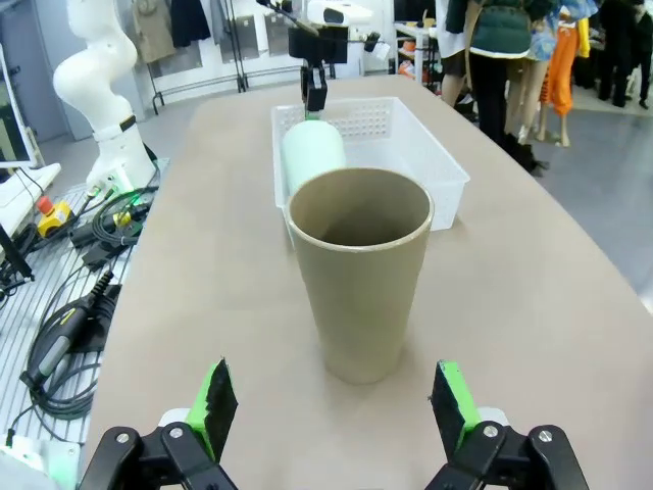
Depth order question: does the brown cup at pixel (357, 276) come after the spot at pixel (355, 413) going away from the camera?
No.
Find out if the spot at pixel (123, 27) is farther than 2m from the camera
Yes.
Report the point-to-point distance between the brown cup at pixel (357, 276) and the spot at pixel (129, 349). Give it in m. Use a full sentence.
The vector from the brown cup at pixel (357, 276) to the spot at pixel (129, 349) has a length of 0.27m.
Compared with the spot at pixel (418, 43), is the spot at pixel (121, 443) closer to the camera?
Yes.
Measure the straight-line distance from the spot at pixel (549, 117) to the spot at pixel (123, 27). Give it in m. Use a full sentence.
The 3D distance between the spot at pixel (549, 117) and the spot at pixel (123, 27) comes to 4.08m.
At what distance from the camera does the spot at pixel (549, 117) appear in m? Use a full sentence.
The z-distance from the camera to the spot at pixel (549, 117) is 2.76m.
